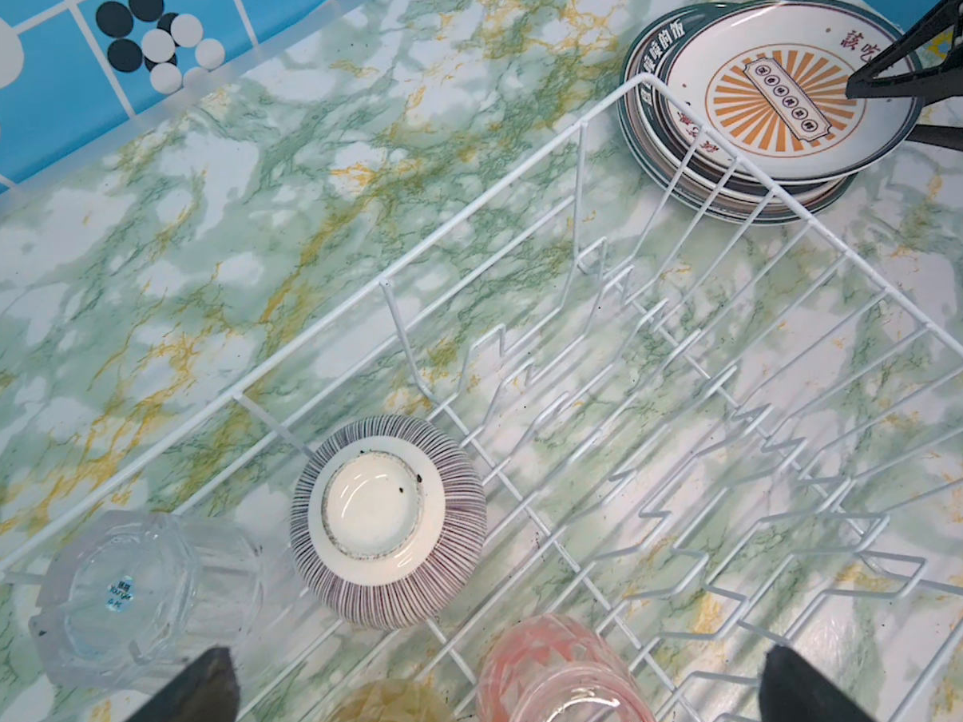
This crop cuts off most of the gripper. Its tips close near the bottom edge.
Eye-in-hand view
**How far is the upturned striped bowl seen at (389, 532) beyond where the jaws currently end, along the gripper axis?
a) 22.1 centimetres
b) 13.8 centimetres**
b

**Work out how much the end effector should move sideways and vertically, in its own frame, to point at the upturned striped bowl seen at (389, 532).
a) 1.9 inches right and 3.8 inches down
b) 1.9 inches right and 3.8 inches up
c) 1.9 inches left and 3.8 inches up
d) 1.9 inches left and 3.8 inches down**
d

